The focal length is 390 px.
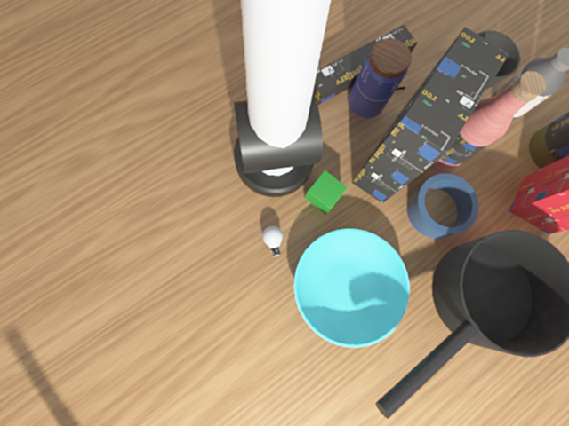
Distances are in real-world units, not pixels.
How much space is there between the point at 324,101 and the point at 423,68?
0.195 meters

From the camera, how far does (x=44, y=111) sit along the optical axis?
0.645 metres

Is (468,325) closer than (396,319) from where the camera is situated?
Yes

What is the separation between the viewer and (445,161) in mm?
628

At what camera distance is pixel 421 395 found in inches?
23.10

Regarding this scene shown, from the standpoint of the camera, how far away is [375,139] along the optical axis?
673mm

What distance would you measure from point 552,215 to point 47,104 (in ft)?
2.696

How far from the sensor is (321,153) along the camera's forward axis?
0.524 meters

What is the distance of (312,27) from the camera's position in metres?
0.322

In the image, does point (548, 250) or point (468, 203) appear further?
point (468, 203)

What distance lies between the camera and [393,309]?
58.7cm

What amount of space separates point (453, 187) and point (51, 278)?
0.638 metres

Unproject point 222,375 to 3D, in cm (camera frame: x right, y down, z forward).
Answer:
(-9.0, 23.8, 57.4)

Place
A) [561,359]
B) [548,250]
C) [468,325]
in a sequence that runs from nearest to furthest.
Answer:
[468,325] → [548,250] → [561,359]

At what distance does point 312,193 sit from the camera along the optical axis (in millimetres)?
598

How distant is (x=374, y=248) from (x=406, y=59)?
27.9cm

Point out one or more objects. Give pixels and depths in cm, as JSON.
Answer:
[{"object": "bulb", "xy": [273, 240], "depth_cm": 59.5}, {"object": "jar", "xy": [380, 77], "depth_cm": 56.3}, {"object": "bottle", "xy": [491, 120], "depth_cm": 50.8}]

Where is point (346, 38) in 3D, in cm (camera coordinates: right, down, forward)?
(11.2, -31.6, 71.3)
